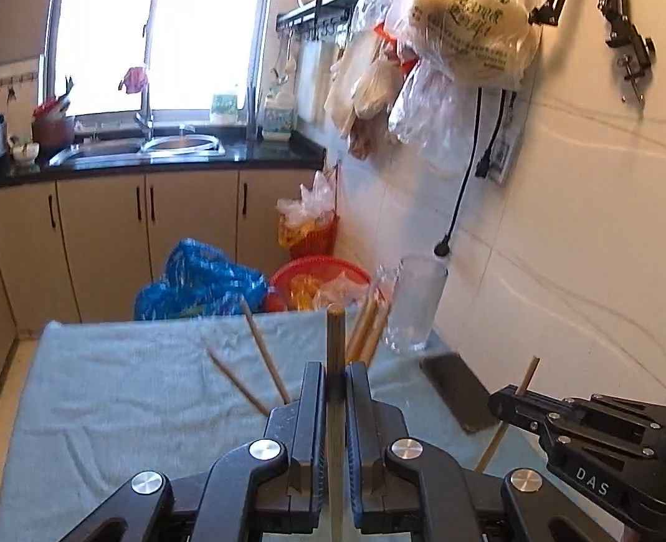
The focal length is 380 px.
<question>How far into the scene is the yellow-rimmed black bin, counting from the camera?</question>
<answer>I don't see any yellow-rimmed black bin in this image.</answer>
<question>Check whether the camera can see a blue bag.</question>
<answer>Yes</answer>
